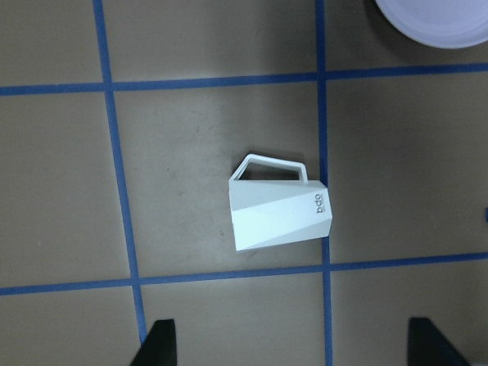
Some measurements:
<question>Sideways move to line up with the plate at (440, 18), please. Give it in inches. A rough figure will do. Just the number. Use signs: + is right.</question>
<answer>7</answer>
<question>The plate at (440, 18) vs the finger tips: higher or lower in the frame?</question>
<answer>higher</answer>
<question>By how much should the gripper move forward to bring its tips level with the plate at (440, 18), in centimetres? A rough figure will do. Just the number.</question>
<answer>28</answer>
